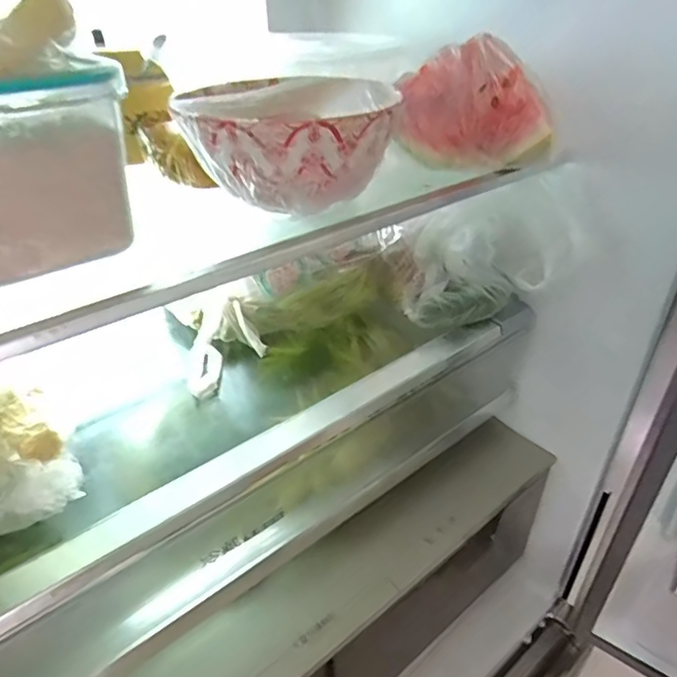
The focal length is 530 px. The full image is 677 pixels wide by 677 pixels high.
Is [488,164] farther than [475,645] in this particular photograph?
No

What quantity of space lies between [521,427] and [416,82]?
46.8 centimetres

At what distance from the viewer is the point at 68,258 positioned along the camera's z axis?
308mm

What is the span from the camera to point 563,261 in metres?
0.54

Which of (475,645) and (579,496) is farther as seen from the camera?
(475,645)

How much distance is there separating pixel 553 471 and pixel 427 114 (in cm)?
49.1

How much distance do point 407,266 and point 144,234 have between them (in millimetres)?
277

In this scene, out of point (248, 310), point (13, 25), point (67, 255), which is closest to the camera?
point (13, 25)

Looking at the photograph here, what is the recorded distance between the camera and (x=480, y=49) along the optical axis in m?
0.43

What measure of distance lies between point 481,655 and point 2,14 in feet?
3.16

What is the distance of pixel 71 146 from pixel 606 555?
2.539 feet

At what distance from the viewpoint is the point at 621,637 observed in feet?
2.40

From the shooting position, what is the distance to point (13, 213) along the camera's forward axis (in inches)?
11.01

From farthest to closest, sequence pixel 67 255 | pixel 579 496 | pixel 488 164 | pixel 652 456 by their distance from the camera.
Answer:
pixel 579 496
pixel 652 456
pixel 488 164
pixel 67 255

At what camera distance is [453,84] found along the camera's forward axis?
1.405 feet

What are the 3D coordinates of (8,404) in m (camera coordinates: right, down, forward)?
(-0.246, 0.049, 0.397)

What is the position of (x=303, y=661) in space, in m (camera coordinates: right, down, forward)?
(-0.041, 0.376, 0.619)

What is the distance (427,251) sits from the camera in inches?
22.49

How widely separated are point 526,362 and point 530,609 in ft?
1.36

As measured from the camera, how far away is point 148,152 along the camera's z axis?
1.544 ft

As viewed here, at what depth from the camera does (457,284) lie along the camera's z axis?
0.57m

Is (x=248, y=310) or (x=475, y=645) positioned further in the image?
(x=475, y=645)

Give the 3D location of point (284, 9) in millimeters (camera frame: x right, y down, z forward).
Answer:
(-71, -437, 706)
